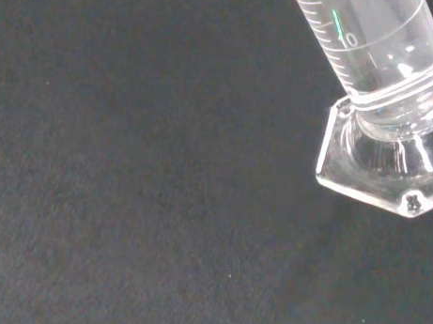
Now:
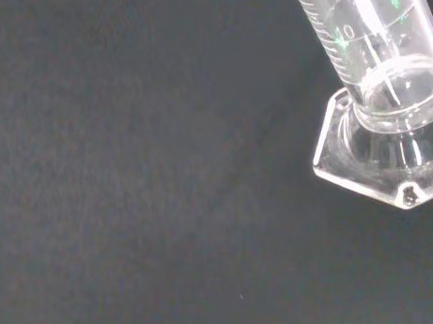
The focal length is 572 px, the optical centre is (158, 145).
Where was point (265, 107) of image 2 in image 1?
[327, 199]
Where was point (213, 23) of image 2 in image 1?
[256, 94]
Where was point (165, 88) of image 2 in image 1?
[200, 169]
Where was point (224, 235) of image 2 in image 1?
out of view
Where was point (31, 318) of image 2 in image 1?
out of view
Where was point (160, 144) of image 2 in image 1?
[194, 238]
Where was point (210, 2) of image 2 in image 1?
[252, 69]
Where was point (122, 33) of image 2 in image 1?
[147, 101]
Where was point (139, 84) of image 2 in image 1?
[167, 163]
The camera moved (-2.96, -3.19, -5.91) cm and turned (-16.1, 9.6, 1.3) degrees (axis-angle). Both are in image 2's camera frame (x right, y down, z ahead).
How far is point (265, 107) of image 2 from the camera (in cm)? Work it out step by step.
In image 1: (327, 199)
Lens distortion: small
With the camera's turn undone = (327, 199) rotated by (16.1, -9.6, -1.3) degrees = (227, 35)
Parallax in y = 35 - 107 = -72 px
Pixels from centre = 35 - 145 = -110 px
Depth = (focal length * move down - pixels from centre * move ahead) / parallax = (572 * (-3.19) - (-110) * (-5.91)) / (-72) = (-1824.68 - 650.1) / (-72) = -2474.78 / (-72) = 34.4 cm
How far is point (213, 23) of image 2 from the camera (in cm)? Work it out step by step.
In image 1: (256, 94)
Lens distortion: small
With the camera's turn undone = (256, 94) rotated by (16.1, -9.6, -1.3) degrees = (159, -76)
Parallax in y = -76 - 23 = -99 px
Pixels from centre = -76 - 145 = -221 px
Depth = (focal length * move down - pixels from centre * move ahead) / parallax = (572 * (-3.19) - (-221) * (-5.91)) / (-99) = (-1824.68 - 1306.11) / (-99) = -3130.79 / (-99) = 31.6 cm
